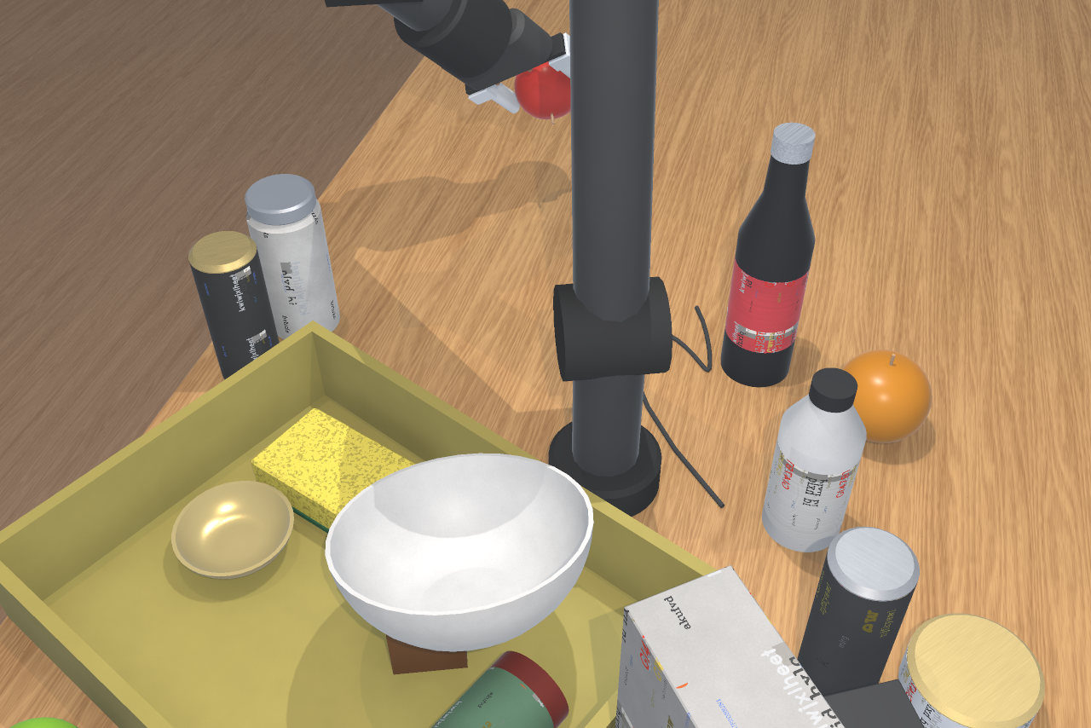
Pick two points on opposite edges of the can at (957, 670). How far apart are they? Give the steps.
Physical size ≈ 8.7 cm
Edge pixels: (899, 670), (1041, 670)
Apparent size = 1041 - 899 = 142 px
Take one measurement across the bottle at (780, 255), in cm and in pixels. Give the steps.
Physical size ≈ 5.8 cm
Edge pixels: (736, 247), (810, 262)
Apparent size = sqrt((810 - 736)^2 + (262 - 247)^2) = 76 px
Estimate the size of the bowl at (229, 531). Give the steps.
Physical size ≈ 8.8 cm
Edge pixels: (173, 550), (293, 510)
Apparent size = sqrt((293 - 173)^2 + (550 - 510)^2) = 126 px
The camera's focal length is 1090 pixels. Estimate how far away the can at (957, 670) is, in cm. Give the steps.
Distance = focal length * physical size / apparent size = 1090 * 8.7 / 142 = 66.8 cm
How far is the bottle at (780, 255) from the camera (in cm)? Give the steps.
Distance = focal length * physical size / apparent size = 1090 * 5.8 / 76 = 83.2 cm
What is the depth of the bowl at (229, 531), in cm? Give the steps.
Distance = focal length * physical size / apparent size = 1090 * 8.8 / 126 = 76.1 cm
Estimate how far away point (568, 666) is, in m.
0.73
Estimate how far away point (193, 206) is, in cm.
235.2
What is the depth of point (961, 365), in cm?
94.9
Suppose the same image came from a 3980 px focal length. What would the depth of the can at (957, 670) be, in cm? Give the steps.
Distance = focal length * physical size / apparent size = 3980 * 8.7 / 142 = 243.8 cm
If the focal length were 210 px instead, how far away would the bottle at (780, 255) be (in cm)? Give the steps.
Distance = focal length * physical size / apparent size = 210 * 5.8 / 76 = 16.0 cm
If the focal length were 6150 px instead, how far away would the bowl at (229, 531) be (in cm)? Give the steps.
Distance = focal length * physical size / apparent size = 6150 * 8.8 / 126 = 429.5 cm
